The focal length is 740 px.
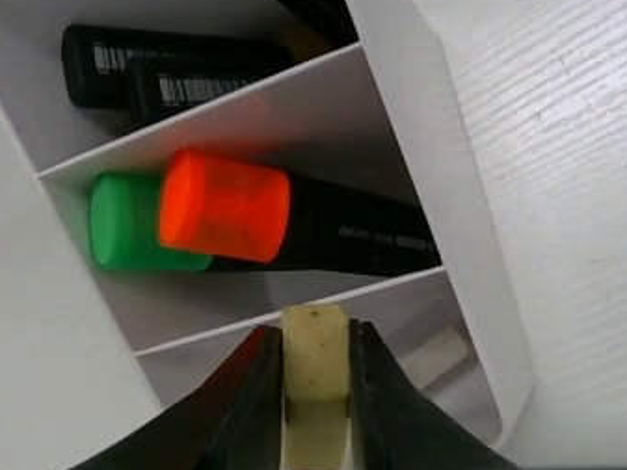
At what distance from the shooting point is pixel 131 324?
0.21 metres

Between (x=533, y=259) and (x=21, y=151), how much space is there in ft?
0.54

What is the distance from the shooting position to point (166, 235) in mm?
196

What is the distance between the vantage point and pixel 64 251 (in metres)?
0.33

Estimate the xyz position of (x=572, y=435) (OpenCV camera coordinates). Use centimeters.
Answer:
(8.7, 6.8, 24.4)

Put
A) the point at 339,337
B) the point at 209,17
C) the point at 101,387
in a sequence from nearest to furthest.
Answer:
the point at 339,337
the point at 209,17
the point at 101,387

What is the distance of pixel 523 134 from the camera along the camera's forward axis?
25.4 centimetres

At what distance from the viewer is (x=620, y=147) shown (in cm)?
24.1

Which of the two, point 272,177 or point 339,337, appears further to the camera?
point 272,177

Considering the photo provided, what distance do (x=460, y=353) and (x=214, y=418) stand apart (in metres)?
0.15

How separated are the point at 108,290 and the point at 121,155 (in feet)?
0.13

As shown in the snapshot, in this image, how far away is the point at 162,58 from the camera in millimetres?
209

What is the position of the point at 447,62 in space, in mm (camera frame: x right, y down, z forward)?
(49, -63, 266)

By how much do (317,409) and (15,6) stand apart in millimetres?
134

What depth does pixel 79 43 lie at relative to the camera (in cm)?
20.7

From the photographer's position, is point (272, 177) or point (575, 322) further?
point (575, 322)

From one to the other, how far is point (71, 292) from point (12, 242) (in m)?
0.04

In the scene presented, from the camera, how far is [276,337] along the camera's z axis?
13.5 centimetres

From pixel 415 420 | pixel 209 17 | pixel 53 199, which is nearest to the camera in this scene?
pixel 415 420

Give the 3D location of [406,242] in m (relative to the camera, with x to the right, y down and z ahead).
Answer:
(0.031, 0.002, 0.242)

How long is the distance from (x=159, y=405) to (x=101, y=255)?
4.6 cm

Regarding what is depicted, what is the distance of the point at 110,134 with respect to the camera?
0.728 ft

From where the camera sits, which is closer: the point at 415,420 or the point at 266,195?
the point at 415,420
